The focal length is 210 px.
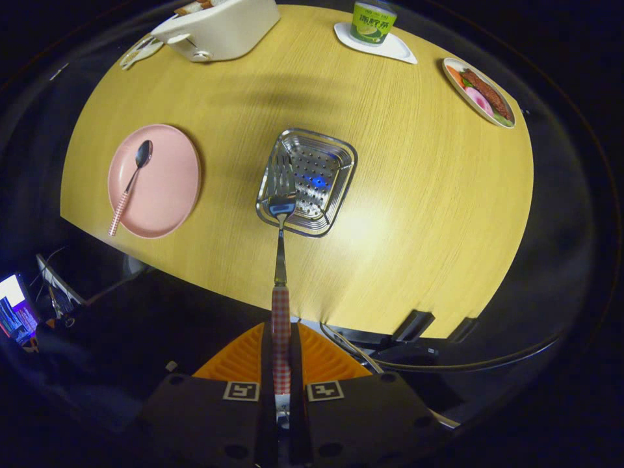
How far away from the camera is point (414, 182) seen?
0.265 m

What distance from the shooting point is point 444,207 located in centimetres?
27.2

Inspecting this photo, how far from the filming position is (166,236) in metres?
0.295

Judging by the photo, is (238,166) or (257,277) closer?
(238,166)

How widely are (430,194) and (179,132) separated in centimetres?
37.4

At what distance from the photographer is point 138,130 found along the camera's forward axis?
0.217 m

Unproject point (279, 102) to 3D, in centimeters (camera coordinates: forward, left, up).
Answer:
(24.6, 3.8, 21.6)

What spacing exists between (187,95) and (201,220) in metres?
0.254

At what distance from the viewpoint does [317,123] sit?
25.2cm

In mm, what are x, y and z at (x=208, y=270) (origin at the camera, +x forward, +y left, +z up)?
(309, 164, -67)

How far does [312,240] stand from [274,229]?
5.5 centimetres

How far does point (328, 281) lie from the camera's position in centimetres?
30.6

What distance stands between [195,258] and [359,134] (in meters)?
0.323

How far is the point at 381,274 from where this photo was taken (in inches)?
11.88

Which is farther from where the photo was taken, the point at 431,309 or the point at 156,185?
the point at 431,309

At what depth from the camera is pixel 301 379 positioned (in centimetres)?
7.1
